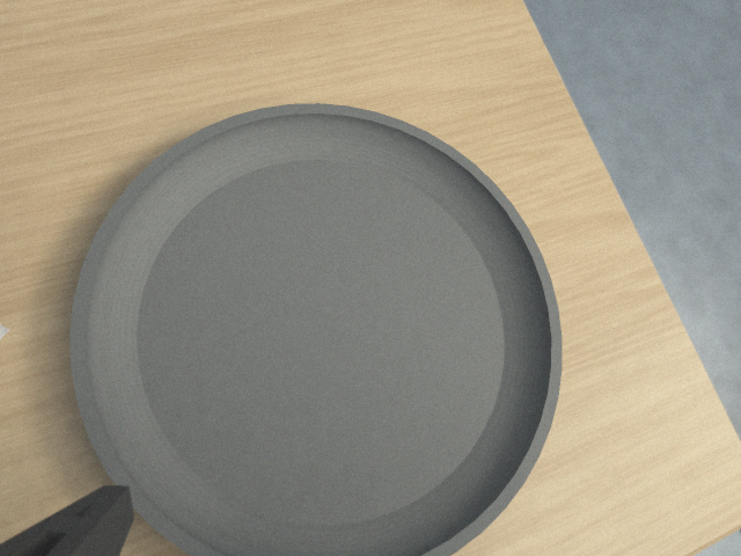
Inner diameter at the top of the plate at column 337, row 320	0.13 m
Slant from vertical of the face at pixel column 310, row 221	90 deg
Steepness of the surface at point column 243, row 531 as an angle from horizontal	29 deg
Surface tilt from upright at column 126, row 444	50 deg
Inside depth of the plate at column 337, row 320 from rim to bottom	0.01 m
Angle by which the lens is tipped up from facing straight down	21 deg
